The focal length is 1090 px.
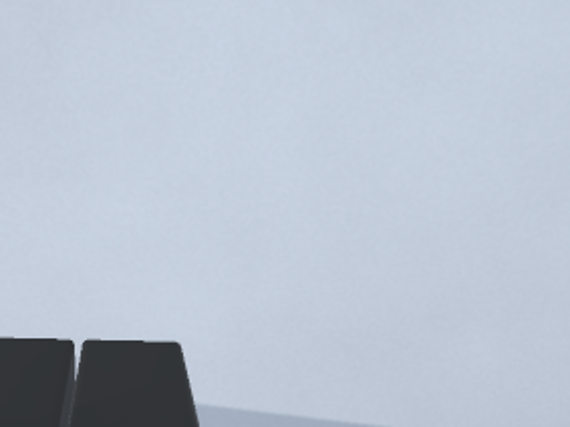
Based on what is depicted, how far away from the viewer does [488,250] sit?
164 millimetres

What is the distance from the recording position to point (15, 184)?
153mm

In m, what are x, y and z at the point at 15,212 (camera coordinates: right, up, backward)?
(-0.039, 0.000, -0.155)

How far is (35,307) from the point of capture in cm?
16.3

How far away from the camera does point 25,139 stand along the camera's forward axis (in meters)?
0.15

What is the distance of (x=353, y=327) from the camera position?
0.17 metres

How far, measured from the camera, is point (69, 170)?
0.15 meters

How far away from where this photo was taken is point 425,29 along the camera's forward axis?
148mm

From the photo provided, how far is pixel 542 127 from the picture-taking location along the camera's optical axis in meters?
0.16

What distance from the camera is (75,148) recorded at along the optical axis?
15.2cm

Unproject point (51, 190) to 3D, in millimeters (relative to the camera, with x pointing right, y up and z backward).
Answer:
(-34, 3, -154)
